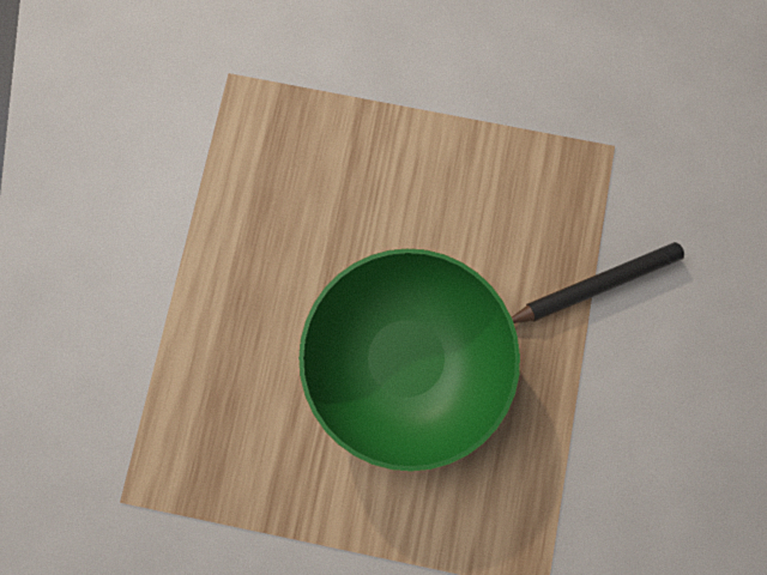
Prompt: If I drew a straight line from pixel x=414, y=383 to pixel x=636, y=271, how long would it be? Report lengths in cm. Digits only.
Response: 17.7

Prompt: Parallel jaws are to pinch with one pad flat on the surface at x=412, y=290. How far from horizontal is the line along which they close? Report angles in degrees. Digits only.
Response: 46

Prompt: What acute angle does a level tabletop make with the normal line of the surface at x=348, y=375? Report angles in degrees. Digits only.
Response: 53

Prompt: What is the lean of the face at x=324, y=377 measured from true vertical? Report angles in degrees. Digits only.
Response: 31

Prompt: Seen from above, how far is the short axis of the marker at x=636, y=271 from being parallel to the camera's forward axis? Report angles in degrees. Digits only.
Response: 23

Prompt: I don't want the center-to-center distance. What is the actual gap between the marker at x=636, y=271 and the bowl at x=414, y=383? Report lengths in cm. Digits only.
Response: 2.1

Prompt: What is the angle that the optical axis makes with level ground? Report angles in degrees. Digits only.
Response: 82

